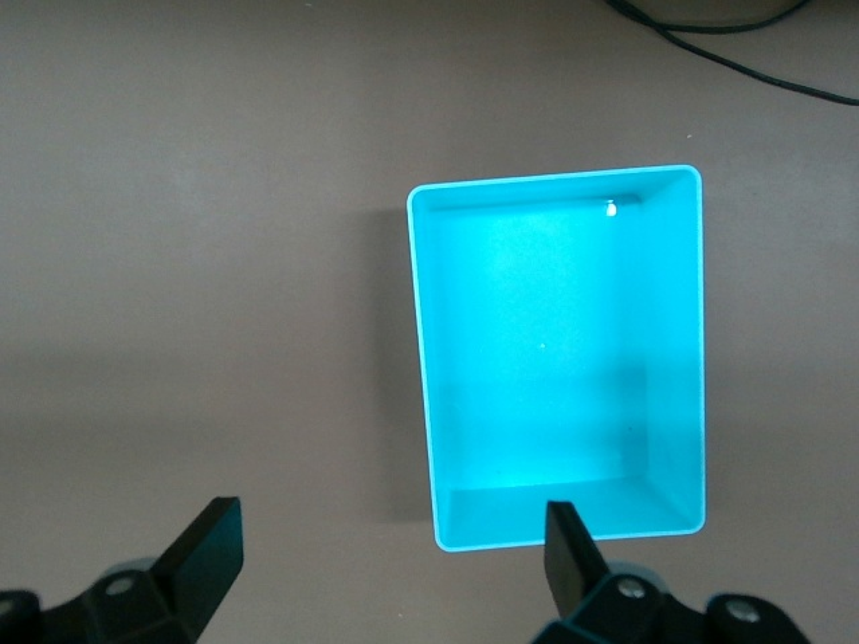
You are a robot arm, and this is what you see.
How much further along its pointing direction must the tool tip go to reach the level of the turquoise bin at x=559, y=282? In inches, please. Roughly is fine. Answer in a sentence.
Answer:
Depth-wise, along the approach, the turquoise bin at x=559, y=282 lies in front of the fingers by 15 inches.
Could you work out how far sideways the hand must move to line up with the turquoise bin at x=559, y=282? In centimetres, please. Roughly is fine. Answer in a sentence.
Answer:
Taken left-right from the claw, the turquoise bin at x=559, y=282 is located 14 centimetres to the right.
